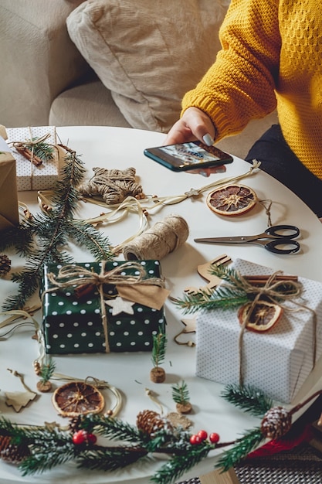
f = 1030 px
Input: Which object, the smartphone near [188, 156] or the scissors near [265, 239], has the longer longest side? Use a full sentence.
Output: Judging true size, the larger of the smartphone near [188, 156] and the scissors near [265, 239] is the scissors.
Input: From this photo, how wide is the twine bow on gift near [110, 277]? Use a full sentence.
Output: The estimated width of the twine bow on gift near [110, 277] is 0.17 m.
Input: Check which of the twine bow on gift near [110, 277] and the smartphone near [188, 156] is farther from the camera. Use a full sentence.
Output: Checking the twine bow on gift near [110, 277] against the smartphone near [188, 156], the farther from the camera turns out to be the smartphone.
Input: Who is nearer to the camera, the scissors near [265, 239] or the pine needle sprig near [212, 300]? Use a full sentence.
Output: Comparing the scissors near [265, 239] with the pine needle sprig near [212, 300], the nearer to the camera is the pine needle sprig.
